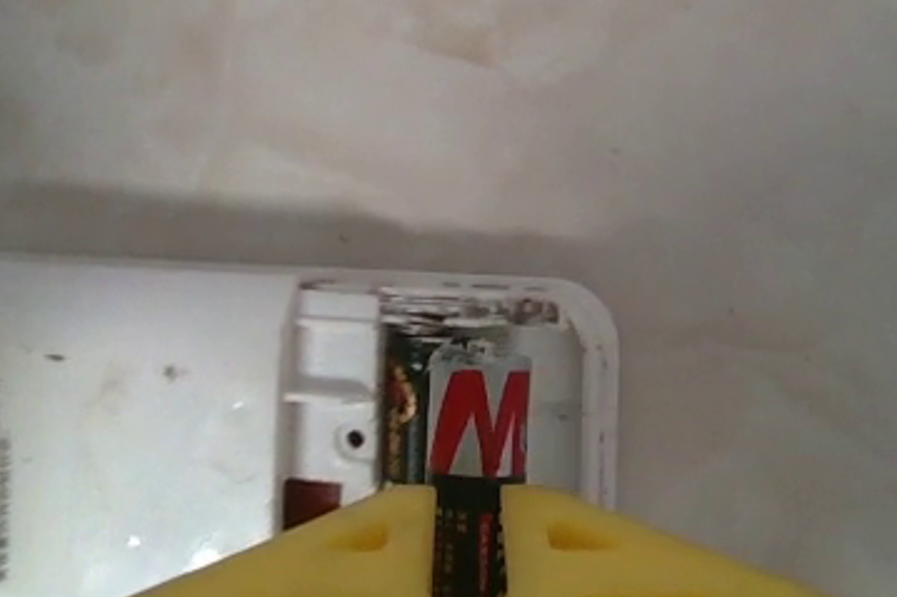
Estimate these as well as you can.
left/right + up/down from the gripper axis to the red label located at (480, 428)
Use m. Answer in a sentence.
The move is 0.001m right and 0.007m up.
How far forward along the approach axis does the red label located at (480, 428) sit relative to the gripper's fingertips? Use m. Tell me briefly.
Roughly 0.008m.
